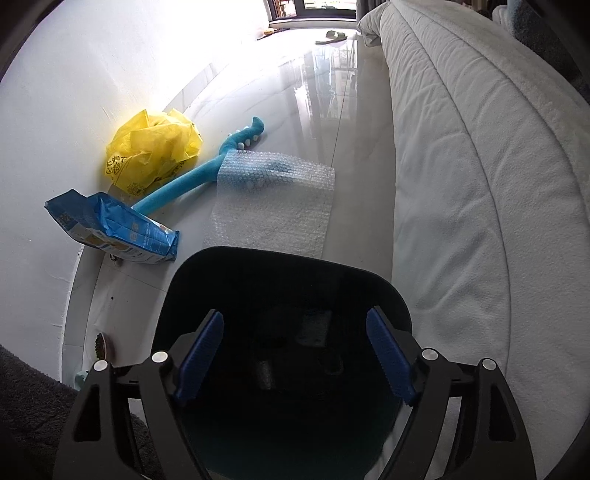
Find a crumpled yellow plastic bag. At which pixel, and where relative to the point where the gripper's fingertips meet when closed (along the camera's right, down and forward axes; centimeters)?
(151, 151), offset (-42.8, -32.6, 40.2)

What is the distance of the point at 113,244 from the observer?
1.165 feet

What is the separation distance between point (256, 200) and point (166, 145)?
34.4 centimetres

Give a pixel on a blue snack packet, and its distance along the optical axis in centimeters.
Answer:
[114, 229], 33.1 centimeters

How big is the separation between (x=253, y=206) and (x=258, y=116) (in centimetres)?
38.6

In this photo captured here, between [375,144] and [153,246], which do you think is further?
[375,144]

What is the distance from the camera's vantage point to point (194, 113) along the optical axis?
0.776 m

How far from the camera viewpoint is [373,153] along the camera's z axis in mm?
559

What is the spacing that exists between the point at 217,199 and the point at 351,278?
48.5 centimetres

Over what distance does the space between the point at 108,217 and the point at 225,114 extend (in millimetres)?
621

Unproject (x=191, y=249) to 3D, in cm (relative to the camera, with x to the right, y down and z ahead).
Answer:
(-26.2, 0.3, 53.3)

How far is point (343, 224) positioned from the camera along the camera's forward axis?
1.630ft

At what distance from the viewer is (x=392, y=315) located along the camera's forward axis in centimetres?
16.4

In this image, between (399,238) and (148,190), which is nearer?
(399,238)

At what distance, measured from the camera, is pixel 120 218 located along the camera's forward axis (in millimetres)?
347

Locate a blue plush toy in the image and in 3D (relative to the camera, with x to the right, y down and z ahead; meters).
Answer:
[207,170], at (-0.238, -0.212, 0.557)

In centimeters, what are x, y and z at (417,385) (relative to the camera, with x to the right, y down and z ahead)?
(4.3, 4.8, 6.0)

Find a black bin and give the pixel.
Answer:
[280, 295]

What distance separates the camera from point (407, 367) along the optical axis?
0.225 ft

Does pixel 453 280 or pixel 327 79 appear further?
pixel 327 79

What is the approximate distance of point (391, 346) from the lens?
84mm
